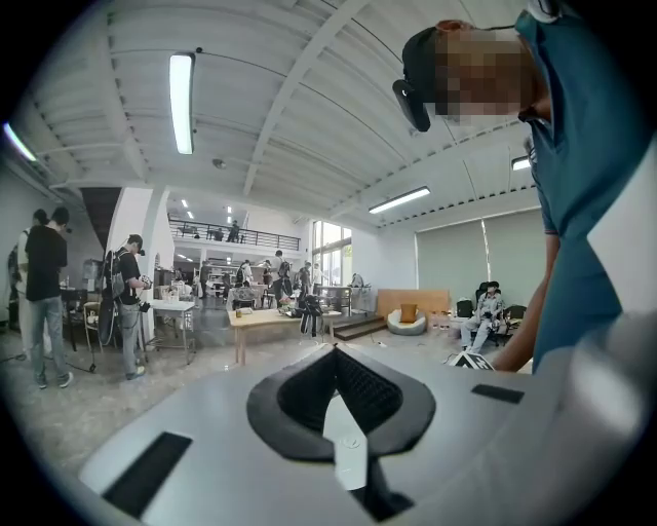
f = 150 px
> Could you tell me how far apart the spot at pixel x=286, y=142 and the spot at pixel x=199, y=336 really are, in meters? Round it. Leave out the unit.
3.3
> When you look at this picture and think about how far things are from the camera, which would you say is nearer, the spot at pixel x=376, y=151 or the spot at pixel x=443, y=251?
spot at pixel x=376, y=151
> How far is it from the spot at pixel x=454, y=198 over to the spot at pixel x=376, y=151, in meters? Round it. Leave out the unit.
2.2
> What is the direct line distance between the spot at pixel x=214, y=309 and the spot at pixel x=199, y=213, in meters? Round it. Leave out the unit.
3.4
> How far is the spot at pixel x=199, y=336 from where the picture was taken, in meters? Round it. Leave out the unit.
2.0
> In this picture, how far from the camera is the spot at pixel x=214, y=309, in meters? Round it. Leave out the unit.
4.0
